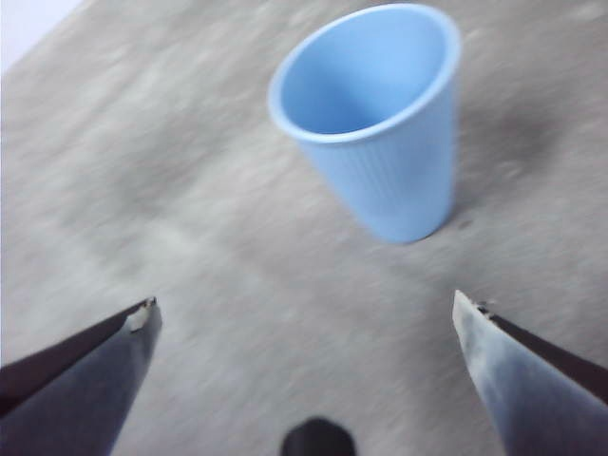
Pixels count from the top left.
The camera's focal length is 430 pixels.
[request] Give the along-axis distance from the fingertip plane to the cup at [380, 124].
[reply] ~0.052 meters.
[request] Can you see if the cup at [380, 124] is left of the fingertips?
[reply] No.
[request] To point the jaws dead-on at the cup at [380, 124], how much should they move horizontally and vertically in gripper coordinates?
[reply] Right by 0.027 meters, up by 0.050 meters.
